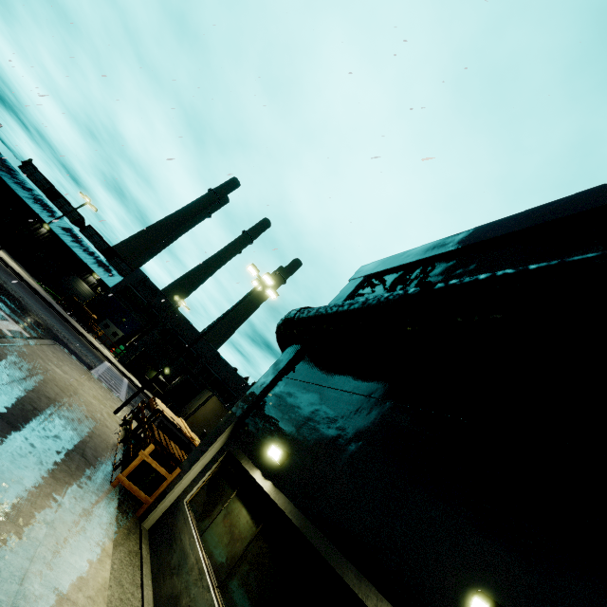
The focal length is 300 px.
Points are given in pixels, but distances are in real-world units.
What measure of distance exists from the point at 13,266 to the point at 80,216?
2427 centimetres

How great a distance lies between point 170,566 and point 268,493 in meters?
2.42

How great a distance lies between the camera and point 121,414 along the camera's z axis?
14789 millimetres

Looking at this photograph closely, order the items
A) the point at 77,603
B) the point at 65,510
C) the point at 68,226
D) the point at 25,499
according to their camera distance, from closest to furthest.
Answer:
the point at 77,603 → the point at 25,499 → the point at 65,510 → the point at 68,226

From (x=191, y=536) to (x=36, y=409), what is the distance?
518 cm

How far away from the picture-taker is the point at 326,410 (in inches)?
261

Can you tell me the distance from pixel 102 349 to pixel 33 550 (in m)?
34.1

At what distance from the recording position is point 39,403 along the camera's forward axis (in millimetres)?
8125

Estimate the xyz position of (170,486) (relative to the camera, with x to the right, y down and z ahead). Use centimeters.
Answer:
(-354, 485, 806)

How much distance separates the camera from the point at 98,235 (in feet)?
167

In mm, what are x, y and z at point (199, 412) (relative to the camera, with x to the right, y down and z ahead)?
(-6844, 7156, 20000)

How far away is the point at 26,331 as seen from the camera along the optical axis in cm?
1446

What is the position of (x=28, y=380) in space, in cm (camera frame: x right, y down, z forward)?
(-799, 225, 884)

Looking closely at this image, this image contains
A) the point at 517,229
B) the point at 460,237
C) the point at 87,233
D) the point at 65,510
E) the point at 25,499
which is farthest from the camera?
the point at 87,233

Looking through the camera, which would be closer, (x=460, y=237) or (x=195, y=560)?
(x=195, y=560)

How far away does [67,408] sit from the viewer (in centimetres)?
956

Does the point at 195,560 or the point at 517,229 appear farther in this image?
the point at 517,229

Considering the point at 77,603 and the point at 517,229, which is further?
the point at 517,229

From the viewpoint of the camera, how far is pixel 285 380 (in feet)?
30.3

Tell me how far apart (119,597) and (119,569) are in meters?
0.67

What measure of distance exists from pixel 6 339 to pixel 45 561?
9.14 metres

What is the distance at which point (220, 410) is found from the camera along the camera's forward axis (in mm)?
20641

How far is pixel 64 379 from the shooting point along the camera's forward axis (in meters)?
11.9
